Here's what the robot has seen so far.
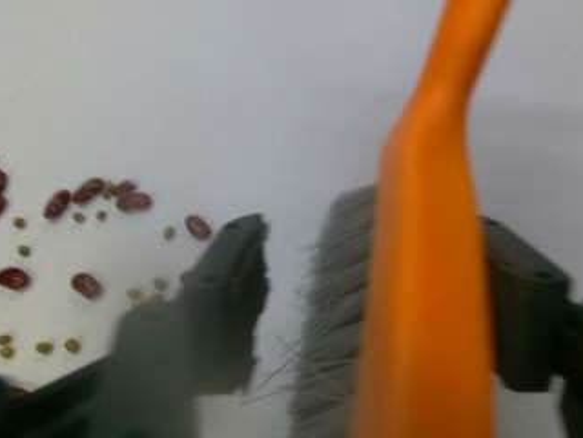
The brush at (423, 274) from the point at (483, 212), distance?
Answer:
about 3.6 inches
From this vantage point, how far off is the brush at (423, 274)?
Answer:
about 2.9 inches
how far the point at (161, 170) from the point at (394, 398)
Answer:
about 6.5 inches
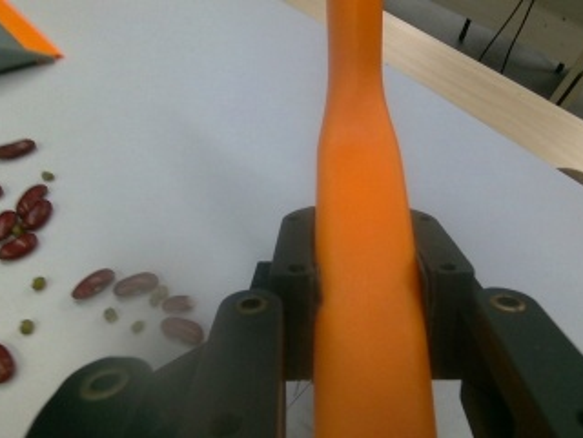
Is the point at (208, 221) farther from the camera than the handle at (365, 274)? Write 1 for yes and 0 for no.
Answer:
1
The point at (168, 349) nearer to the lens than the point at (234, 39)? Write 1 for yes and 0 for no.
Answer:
1
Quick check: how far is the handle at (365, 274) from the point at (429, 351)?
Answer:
about 0.8 inches
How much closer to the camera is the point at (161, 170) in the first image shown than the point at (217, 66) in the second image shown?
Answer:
2.3 inches
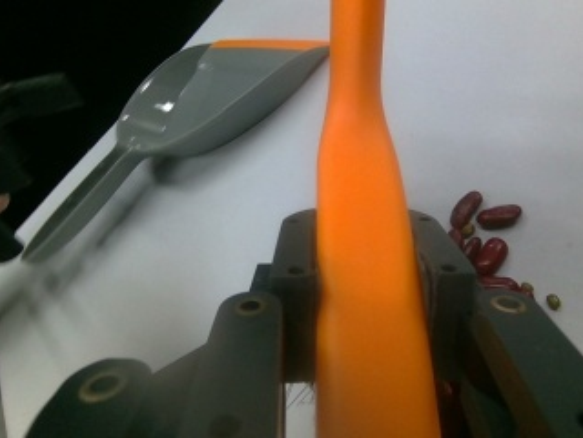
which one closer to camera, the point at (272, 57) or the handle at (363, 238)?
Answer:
the handle at (363, 238)
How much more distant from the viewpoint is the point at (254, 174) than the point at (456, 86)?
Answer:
about 2.3 inches
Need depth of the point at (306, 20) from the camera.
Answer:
about 13.2 inches
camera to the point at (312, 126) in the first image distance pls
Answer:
about 7.4 inches
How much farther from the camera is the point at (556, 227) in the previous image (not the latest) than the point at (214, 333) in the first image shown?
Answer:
4.9 inches
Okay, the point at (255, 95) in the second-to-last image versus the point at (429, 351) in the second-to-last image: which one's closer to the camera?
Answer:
the point at (429, 351) in the second-to-last image
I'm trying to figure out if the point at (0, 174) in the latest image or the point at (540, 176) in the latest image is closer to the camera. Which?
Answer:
the point at (540, 176) in the latest image
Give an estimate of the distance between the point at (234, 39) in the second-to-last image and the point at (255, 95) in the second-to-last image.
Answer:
about 2.5 inches
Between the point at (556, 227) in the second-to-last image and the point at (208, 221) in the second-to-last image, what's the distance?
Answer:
about 7.0 inches
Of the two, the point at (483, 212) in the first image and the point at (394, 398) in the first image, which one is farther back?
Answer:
the point at (483, 212) in the first image
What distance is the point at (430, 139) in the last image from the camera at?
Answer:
about 7.4 inches
